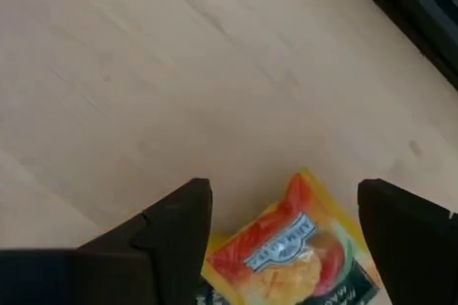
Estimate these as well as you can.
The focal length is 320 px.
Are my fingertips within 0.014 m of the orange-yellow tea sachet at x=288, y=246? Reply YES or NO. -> NO.
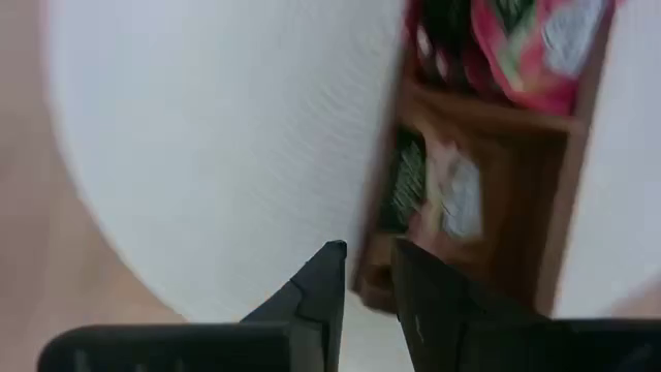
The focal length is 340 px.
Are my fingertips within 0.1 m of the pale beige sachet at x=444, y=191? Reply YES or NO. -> YES.
